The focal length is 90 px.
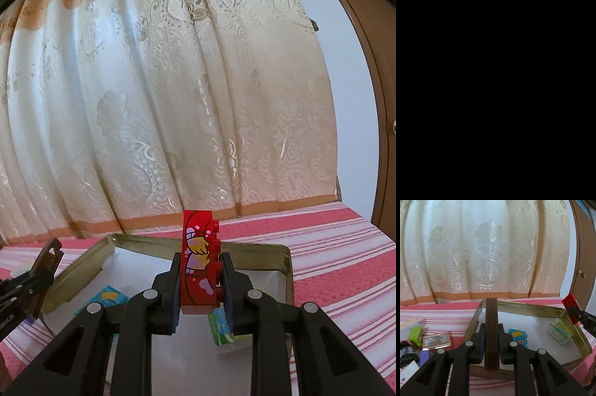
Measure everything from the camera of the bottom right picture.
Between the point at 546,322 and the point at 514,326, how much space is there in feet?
0.39

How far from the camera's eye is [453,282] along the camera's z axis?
301 mm

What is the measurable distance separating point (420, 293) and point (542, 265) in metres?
0.52

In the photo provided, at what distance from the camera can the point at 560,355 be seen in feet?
0.49

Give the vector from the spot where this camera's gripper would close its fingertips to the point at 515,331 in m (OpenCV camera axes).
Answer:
(0.046, 0.029, 0.055)

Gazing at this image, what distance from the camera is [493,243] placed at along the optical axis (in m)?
0.27

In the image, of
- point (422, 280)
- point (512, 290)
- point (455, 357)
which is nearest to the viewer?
point (455, 357)

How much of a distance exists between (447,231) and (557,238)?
1.515 feet

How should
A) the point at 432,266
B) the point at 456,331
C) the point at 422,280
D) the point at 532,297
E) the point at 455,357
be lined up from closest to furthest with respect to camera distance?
1. the point at 455,357
2. the point at 456,331
3. the point at 422,280
4. the point at 432,266
5. the point at 532,297

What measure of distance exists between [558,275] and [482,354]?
1.728 feet

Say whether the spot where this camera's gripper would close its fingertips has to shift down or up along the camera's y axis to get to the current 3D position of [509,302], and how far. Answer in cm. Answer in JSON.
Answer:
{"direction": "up", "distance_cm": 2.8}

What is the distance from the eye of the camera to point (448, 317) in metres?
0.25

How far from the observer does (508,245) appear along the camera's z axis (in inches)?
11.33

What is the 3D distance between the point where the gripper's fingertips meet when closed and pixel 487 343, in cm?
3.8

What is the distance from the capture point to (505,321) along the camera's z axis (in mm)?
256

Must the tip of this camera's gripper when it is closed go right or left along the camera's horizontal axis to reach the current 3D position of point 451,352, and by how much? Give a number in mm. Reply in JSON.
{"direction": "left", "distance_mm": 33}

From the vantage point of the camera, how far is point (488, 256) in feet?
0.96

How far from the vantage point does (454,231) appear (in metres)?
0.21

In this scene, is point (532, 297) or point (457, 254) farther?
point (532, 297)

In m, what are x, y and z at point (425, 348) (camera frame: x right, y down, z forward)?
(-0.151, 0.104, 0.126)

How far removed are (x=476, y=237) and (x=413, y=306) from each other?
37.7 cm

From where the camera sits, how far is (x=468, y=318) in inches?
10.47

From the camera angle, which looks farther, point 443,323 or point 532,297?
point 532,297

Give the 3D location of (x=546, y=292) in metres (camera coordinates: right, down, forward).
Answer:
(0.274, -0.033, 0.467)

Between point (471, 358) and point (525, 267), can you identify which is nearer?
point (471, 358)

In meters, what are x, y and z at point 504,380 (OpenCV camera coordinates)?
(0.014, 0.144, 0.114)

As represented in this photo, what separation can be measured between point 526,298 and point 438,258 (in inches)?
16.29
